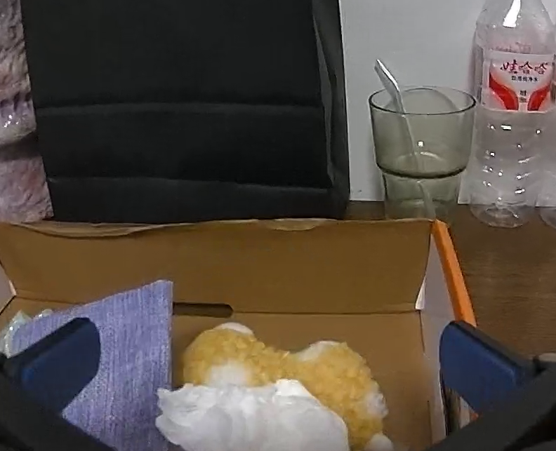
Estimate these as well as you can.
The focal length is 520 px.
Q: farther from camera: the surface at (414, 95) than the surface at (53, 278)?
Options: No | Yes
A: Yes
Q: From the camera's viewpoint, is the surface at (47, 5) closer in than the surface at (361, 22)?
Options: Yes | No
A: Yes
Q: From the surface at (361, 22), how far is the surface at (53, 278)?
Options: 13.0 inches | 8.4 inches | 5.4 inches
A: 13.0 inches
